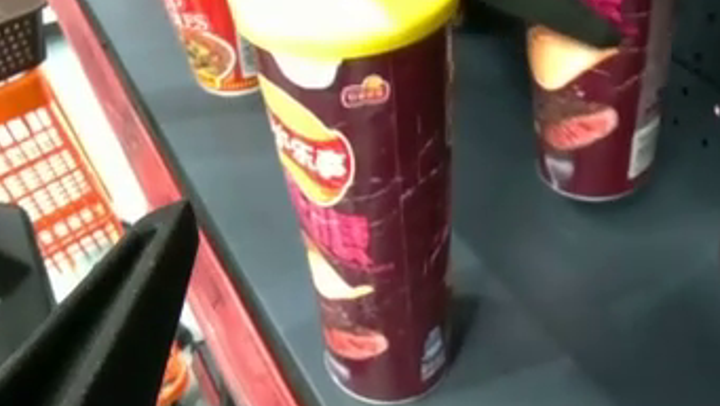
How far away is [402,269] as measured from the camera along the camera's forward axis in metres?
0.27

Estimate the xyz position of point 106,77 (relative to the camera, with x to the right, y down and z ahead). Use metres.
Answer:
(-0.208, -0.103, 0.597)

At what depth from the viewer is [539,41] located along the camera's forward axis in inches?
13.11

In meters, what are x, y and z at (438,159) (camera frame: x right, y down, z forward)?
(0.027, -0.015, 0.239)

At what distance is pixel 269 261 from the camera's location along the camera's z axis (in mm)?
415

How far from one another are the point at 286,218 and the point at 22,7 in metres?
0.52

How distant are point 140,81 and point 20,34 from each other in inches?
12.39

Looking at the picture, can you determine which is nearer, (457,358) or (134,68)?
(457,358)

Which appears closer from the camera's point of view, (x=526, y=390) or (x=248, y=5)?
(x=248, y=5)

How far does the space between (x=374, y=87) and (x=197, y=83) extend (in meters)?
0.37

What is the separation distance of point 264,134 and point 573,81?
236mm

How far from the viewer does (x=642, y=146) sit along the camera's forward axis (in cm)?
35.7

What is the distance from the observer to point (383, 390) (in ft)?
1.09

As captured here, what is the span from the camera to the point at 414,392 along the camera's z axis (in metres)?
0.34

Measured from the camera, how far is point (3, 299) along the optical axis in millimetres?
550

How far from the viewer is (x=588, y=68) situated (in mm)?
324

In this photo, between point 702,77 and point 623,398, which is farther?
point 702,77

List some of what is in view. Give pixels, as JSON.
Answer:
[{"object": "orange cart", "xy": [7, 163]}]
